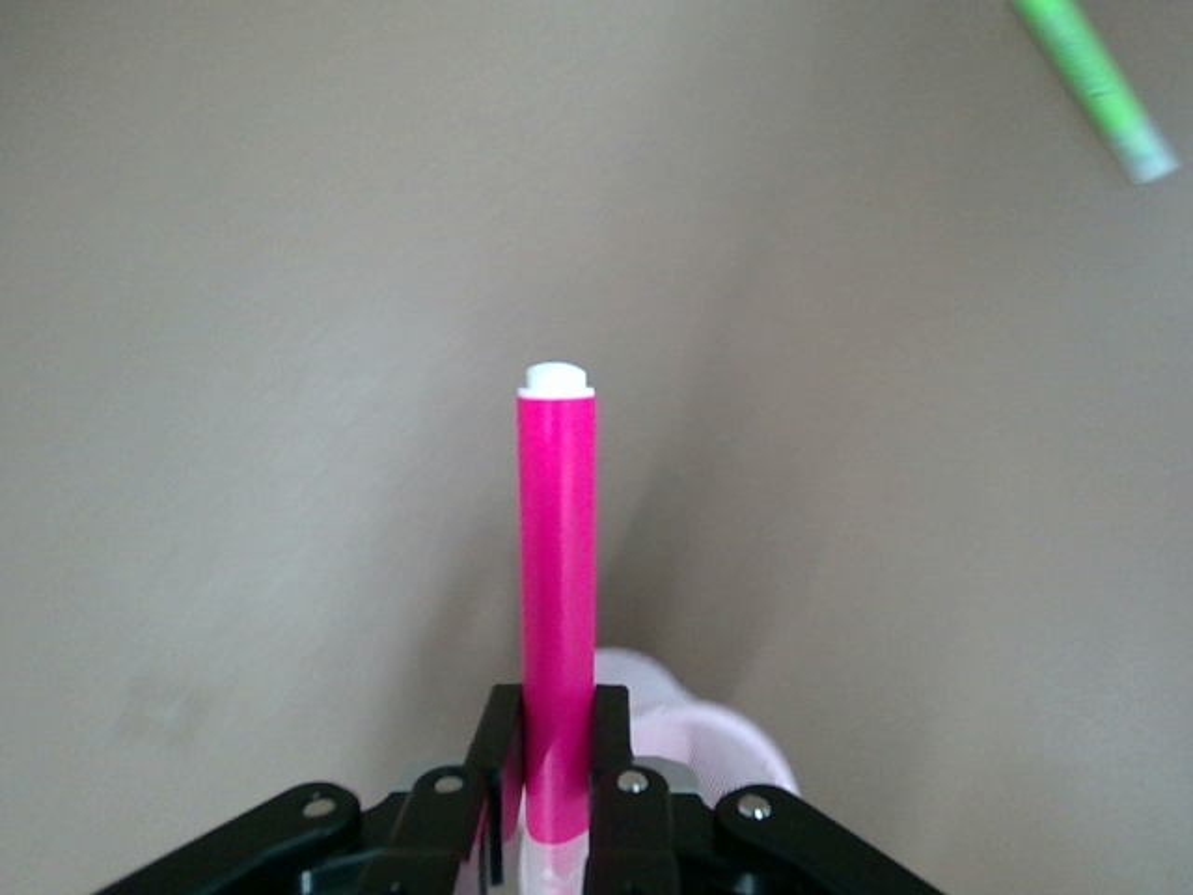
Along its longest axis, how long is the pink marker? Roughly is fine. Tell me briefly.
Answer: Around 10 centimetres, longest side.
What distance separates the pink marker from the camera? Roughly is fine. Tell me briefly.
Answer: Estimated at 14 centimetres.
